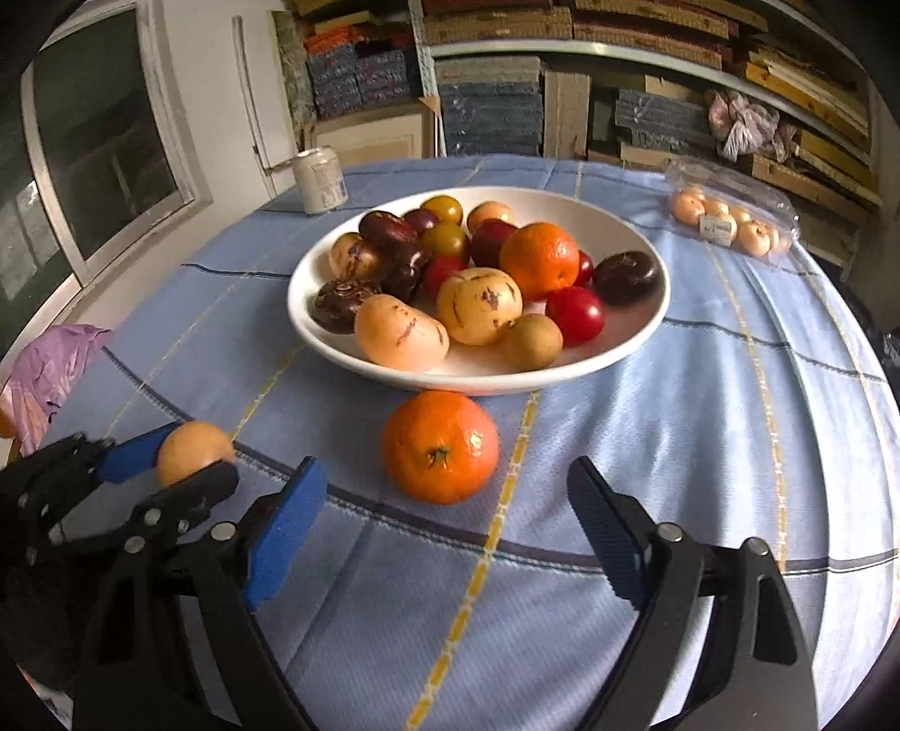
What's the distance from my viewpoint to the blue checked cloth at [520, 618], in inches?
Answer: Approximately 4 inches.
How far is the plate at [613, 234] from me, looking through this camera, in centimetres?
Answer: Approximately 24 centimetres.
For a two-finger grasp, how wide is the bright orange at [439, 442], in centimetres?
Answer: Approximately 4 centimetres.
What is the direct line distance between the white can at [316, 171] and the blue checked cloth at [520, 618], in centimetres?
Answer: Approximately 48 centimetres.
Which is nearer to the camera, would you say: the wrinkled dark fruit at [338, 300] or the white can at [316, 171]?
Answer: The wrinkled dark fruit.
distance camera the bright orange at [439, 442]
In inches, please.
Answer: Approximately 5 inches.
